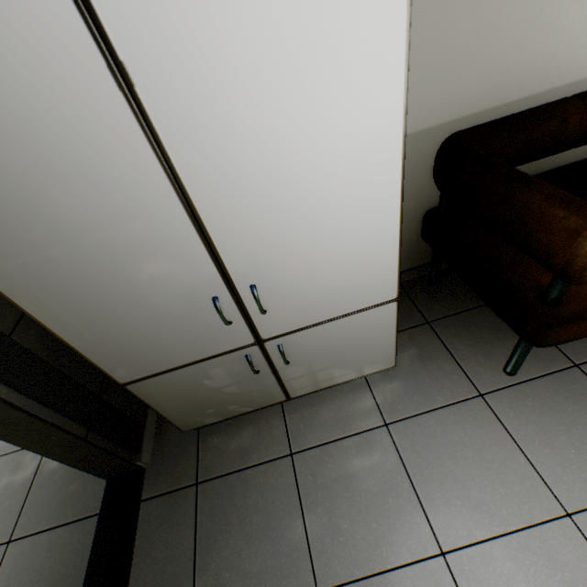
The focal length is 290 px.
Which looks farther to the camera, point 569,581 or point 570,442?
point 570,442

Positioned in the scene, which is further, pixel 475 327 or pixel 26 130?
pixel 475 327

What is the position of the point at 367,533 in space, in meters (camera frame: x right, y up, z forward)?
(0.30, -0.99, 1.21)

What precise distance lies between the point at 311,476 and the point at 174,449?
0.78 metres

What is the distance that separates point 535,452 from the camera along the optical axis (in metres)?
1.27

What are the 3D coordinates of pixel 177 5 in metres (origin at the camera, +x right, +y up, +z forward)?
(-0.21, 0.52, 0.53)

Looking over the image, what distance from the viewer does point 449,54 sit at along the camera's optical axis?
4.10 feet

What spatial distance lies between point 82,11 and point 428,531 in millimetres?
1829

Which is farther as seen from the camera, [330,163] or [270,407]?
[270,407]

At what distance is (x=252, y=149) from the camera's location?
72 centimetres

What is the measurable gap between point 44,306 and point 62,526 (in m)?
1.35

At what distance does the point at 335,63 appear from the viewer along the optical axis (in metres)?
0.64

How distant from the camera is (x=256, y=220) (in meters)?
0.85

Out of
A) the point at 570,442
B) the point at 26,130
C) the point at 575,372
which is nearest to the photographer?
the point at 26,130

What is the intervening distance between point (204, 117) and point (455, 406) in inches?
63.4

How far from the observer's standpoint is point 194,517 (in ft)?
4.54

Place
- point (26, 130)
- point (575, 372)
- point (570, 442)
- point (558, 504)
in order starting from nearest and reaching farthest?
point (26, 130) → point (558, 504) → point (570, 442) → point (575, 372)

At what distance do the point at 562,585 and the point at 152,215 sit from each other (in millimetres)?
1781

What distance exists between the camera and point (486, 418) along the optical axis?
1.40m

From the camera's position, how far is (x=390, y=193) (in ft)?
2.87

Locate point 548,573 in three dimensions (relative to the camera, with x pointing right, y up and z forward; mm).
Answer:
(892, -982, 1028)

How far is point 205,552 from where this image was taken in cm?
128

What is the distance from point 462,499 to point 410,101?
5.72 ft
